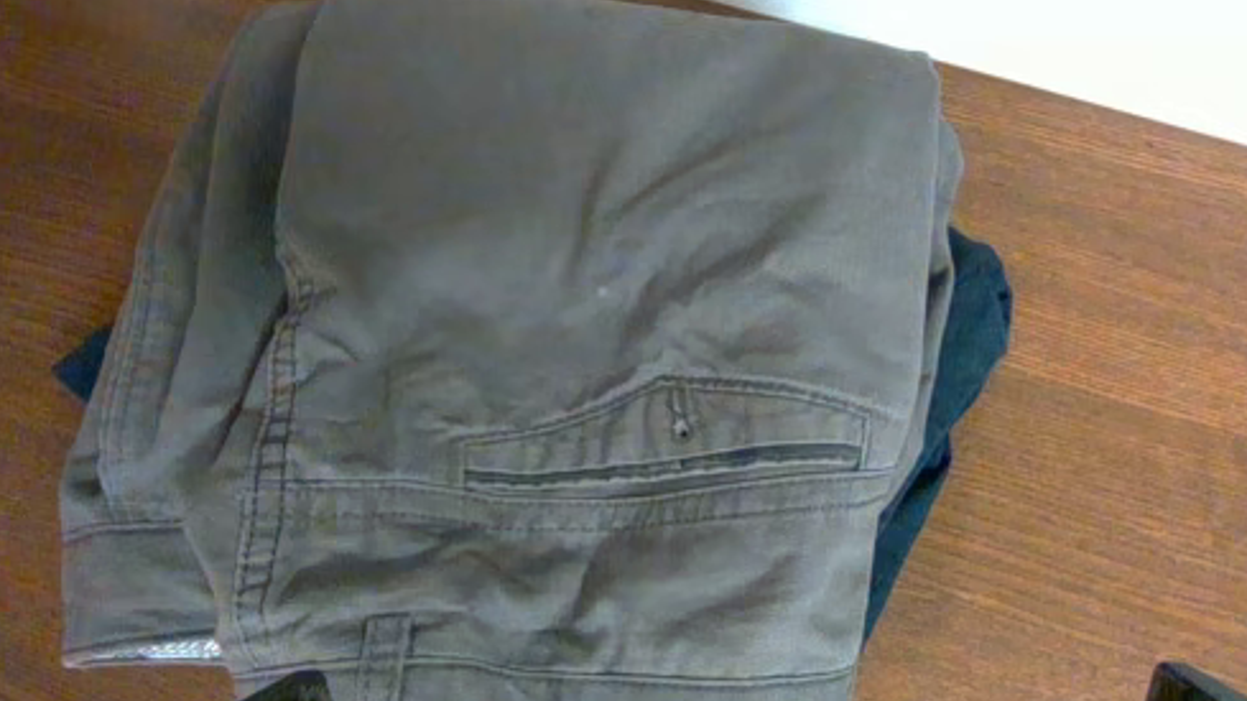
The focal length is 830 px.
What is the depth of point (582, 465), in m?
0.260
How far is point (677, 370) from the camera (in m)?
0.253
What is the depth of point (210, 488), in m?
0.229
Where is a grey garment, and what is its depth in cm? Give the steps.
Position in the image: (498, 444)
Opposite edges: (117, 328), (898, 484)
Size in pixels = sqrt((898 - 117)**2 + (484 - 328)**2) = 796 px
True size ~ 25.0 cm
Distance = focal length * true size / size in pixels = 830 * 25.0 / 796 = 26.1 cm
